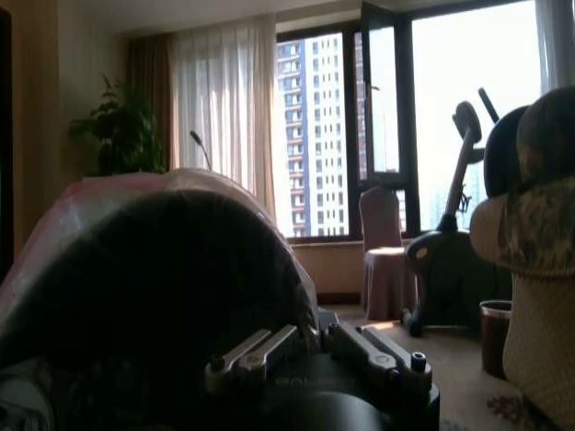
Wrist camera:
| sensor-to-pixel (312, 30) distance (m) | 3.35 |
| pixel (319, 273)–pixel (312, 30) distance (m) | 2.01 |
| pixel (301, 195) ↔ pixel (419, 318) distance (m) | 1.62 |
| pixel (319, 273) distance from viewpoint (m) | 3.10 |
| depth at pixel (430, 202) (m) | 3.06 |
